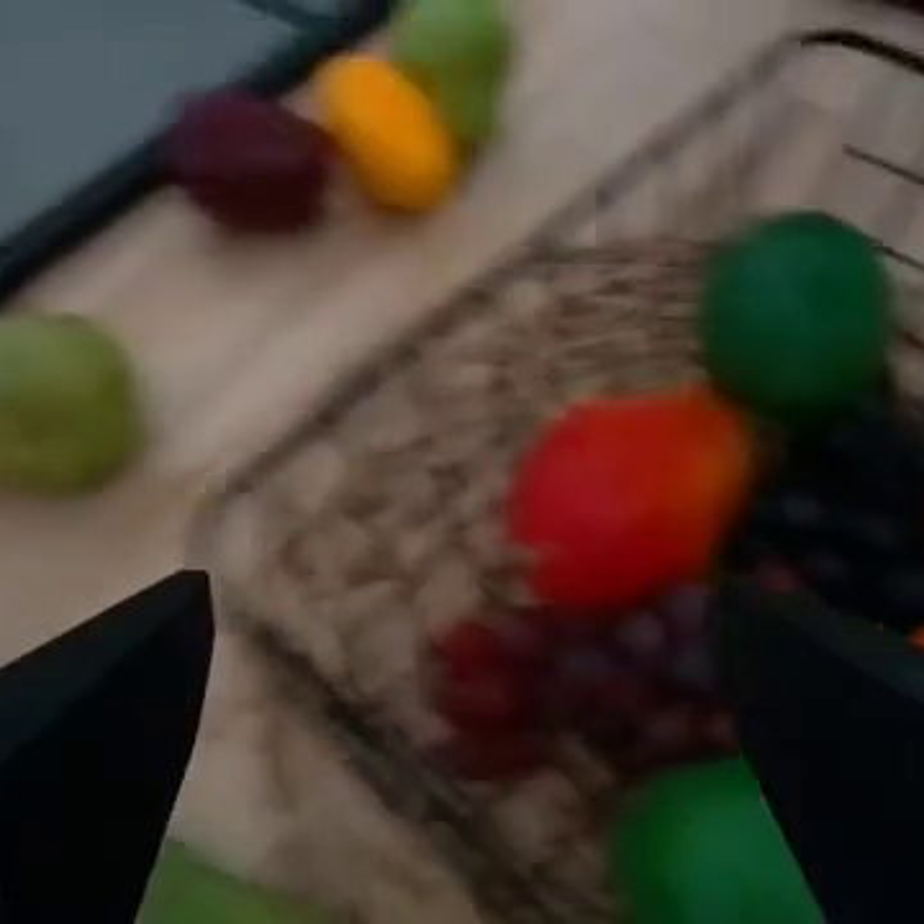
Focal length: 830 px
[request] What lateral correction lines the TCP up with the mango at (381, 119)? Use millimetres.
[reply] 19 mm left.
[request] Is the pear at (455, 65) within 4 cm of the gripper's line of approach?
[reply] No.
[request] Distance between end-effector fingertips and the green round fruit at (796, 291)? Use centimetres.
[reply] 22.0 cm.
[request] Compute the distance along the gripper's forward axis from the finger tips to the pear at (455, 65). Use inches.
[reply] 14.8 in.
